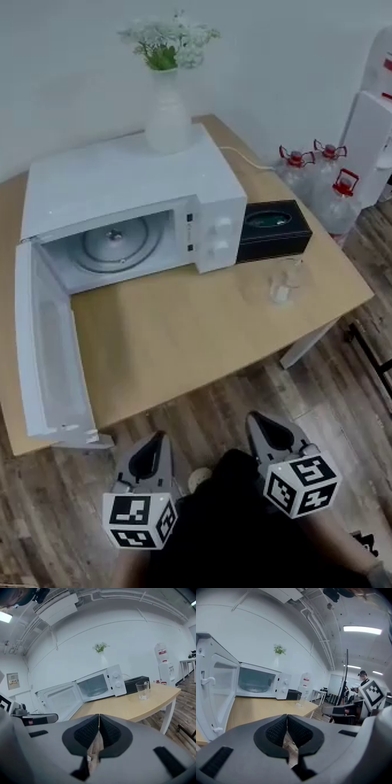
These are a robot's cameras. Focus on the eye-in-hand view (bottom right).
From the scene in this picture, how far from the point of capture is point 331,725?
0.206 ft

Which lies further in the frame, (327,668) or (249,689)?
(327,668)

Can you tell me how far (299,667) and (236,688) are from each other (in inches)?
70.48

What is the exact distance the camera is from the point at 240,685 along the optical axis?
16.50 inches

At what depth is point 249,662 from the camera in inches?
31.51

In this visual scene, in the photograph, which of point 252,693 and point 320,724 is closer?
point 320,724

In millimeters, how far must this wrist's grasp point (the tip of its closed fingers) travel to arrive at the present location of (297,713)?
312

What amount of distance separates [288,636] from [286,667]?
2.793 feet

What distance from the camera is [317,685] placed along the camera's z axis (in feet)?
11.196

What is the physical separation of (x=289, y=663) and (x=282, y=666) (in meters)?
0.228

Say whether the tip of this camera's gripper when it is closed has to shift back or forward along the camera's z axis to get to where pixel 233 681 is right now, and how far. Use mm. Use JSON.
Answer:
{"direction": "forward", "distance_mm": 126}

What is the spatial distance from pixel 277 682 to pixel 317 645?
3.199 metres

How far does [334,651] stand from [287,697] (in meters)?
4.616

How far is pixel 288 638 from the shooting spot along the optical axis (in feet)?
4.192

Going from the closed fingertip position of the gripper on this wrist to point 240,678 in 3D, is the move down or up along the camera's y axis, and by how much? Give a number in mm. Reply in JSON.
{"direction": "up", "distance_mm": 138}

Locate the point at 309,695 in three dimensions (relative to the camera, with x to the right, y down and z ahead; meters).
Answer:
(0.808, 0.505, 2.972)

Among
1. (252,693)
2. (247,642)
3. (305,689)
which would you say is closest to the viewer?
(252,693)

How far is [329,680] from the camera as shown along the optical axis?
4.739 m

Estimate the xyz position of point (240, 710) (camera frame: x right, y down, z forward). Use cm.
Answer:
(-27.6, 13.2, 21.2)

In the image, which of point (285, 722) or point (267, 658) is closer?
point (285, 722)

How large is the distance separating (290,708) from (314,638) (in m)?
3.170

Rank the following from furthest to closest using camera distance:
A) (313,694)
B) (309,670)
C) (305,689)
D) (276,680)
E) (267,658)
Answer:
(313,694) > (309,670) > (305,689) > (267,658) > (276,680)

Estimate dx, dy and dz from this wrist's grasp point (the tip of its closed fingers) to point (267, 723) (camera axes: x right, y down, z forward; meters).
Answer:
(-0.030, 0.000, -0.042)

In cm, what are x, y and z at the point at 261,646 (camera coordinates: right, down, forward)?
(-60.6, -77.1, 87.1)

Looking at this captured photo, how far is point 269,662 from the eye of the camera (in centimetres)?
108.9

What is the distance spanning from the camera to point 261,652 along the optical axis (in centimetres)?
91.4

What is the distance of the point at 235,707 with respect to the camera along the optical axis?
0.209 meters
